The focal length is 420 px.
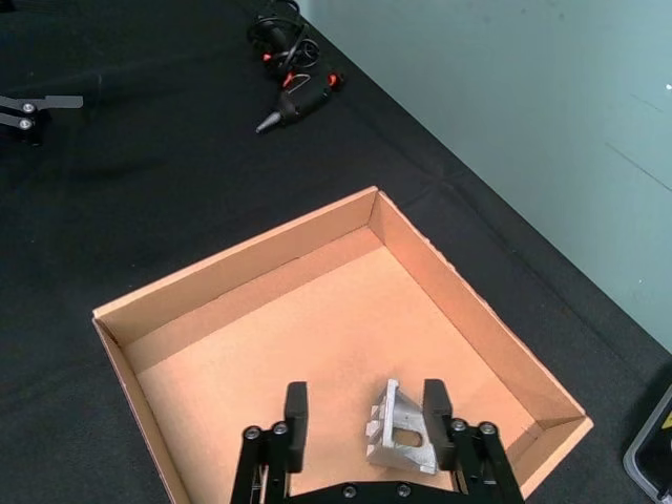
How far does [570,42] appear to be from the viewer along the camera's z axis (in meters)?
0.527

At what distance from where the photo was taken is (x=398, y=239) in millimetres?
309

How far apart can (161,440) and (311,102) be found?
31.1 centimetres

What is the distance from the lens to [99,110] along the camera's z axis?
0.365 metres

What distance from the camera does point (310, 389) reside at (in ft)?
0.832

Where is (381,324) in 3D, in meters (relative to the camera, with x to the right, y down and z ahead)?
(0.032, 0.050, 0.286)

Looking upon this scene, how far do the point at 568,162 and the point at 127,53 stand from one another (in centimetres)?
58.1

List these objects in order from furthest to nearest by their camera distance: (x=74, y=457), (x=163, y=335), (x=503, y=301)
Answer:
1. (x=503, y=301)
2. (x=163, y=335)
3. (x=74, y=457)

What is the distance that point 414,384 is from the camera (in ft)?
0.873

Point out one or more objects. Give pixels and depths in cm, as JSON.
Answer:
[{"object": "angle iron", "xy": [402, 433], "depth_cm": 24.4}]

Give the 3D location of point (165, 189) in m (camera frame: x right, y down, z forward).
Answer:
(-0.135, -0.050, 0.328)

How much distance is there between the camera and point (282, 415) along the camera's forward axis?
243 millimetres

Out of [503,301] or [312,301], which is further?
[503,301]

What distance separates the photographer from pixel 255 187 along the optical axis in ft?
1.126

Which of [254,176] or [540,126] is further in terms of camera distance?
[540,126]

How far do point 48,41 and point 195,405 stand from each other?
0.401 metres

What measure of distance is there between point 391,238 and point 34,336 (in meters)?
0.243

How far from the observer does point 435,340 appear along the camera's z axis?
0.938 ft
